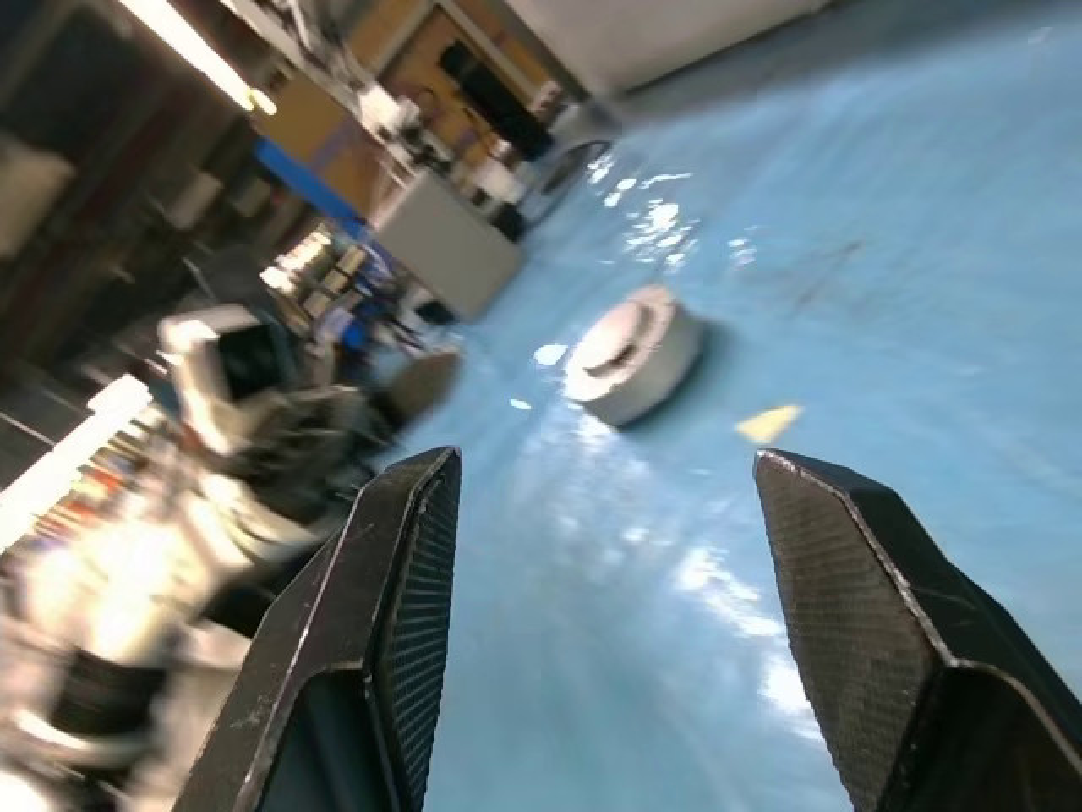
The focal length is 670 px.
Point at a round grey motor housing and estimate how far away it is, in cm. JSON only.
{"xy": [626, 367], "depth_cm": 38.8}
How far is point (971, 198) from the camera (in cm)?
32.1
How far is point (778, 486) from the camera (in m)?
0.099
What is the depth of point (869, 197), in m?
0.384
